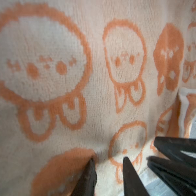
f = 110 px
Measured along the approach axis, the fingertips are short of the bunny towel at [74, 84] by 0.5 centimetres.
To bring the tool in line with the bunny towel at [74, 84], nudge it left.
